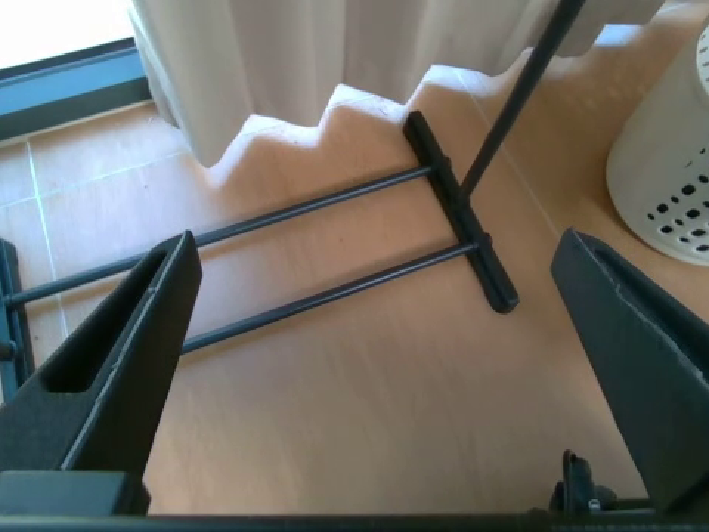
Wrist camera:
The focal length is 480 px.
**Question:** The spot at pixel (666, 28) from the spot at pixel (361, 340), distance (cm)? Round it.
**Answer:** 101

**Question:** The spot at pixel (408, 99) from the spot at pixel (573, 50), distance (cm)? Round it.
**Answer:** 38

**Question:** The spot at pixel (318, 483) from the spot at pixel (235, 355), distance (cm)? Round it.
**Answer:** 23

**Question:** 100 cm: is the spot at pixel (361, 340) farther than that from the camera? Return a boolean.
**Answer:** False

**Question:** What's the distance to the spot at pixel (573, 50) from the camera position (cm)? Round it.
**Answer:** 99

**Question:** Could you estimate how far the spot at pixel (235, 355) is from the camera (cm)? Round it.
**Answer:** 76

